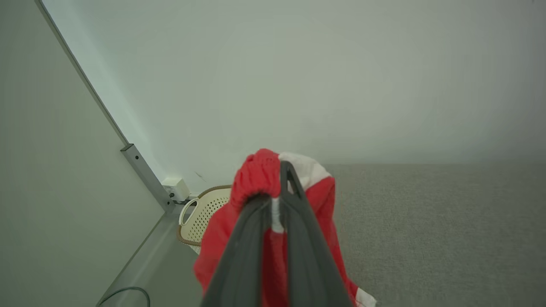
Compared with the plain pale wall located at (299, 76), is pixel (84, 274) farther from the camera?
Yes.
Tell me whether pixel (364, 12) is closer to the camera than the grey metal rail located at (147, 177).
Yes.
Tell me the distance from the viewpoint to pixel (37, 102).
44.3cm.
distance camera pixel (459, 80)
34.5cm.
I want to know how far pixel (335, 36) is from the camera.
36.7cm.
Camera-to-pixel (46, 283) range?
45.5cm.
